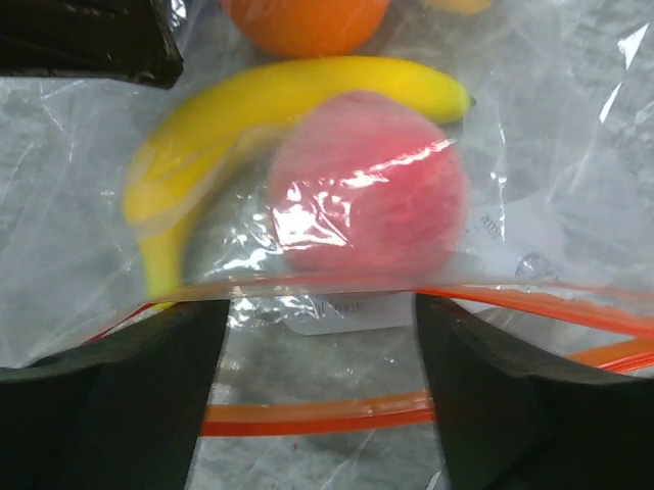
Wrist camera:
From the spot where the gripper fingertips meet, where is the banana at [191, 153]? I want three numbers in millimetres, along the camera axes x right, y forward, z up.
(-53, 15, 55)
